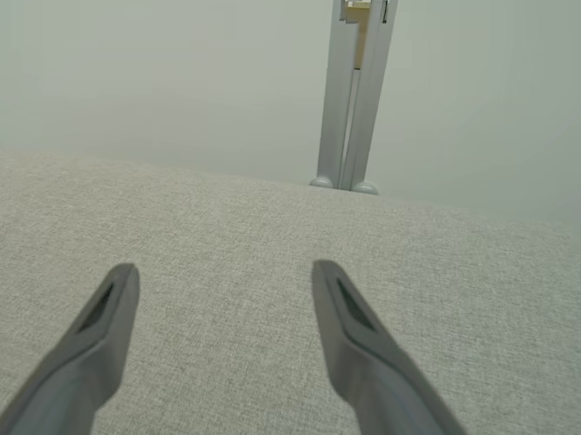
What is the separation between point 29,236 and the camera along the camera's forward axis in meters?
0.299

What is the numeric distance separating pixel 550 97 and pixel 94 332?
0.655 m

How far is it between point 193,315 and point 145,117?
0.596 meters

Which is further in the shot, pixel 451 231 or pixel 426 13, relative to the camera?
pixel 426 13

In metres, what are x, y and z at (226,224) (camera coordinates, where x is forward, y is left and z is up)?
(0.331, 0.050, -0.006)

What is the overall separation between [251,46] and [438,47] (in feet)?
0.827

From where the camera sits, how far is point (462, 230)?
35.7 cm

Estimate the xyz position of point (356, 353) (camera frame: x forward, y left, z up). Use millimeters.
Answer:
(83, -12, -26)

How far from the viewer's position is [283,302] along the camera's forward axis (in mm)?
257

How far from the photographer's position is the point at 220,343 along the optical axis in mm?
226

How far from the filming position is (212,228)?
1.066ft

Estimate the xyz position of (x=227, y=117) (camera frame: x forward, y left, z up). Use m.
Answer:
(0.713, 0.103, 0.166)

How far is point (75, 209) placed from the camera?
0.337m

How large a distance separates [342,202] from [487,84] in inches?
13.21

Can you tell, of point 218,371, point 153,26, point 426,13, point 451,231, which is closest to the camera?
point 218,371

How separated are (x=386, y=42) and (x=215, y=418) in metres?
0.556

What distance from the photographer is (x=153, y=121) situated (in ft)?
2.455

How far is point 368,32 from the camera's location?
2.005 ft

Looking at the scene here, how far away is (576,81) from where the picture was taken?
58.6 cm

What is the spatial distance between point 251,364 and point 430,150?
52.9 centimetres

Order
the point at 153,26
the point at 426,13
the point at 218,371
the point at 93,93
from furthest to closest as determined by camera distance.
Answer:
the point at 93,93 > the point at 153,26 > the point at 426,13 > the point at 218,371

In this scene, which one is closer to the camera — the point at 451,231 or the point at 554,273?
the point at 554,273

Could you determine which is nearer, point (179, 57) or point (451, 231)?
point (451, 231)
